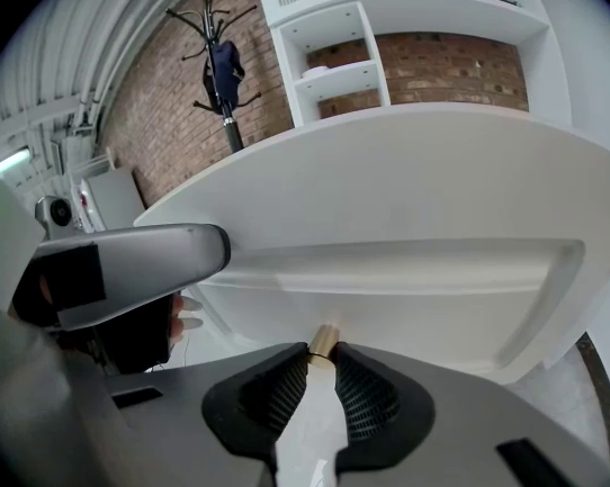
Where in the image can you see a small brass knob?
(323, 337)

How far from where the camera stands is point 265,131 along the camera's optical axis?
0.857 m

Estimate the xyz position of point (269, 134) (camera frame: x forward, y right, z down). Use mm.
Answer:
(860, -200, -601)

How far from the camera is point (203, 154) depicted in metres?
1.076

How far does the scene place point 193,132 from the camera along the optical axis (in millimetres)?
1013

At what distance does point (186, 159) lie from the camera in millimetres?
1148

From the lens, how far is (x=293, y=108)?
479 millimetres

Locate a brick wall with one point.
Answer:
(171, 117)

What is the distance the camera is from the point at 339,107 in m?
0.671

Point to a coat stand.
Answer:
(224, 71)

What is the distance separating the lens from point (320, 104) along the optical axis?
2.255 ft

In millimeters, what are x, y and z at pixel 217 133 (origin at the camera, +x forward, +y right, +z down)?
(960, -569, -717)

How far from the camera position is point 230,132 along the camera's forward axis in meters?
0.574

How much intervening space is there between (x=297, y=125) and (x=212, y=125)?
2.726 feet
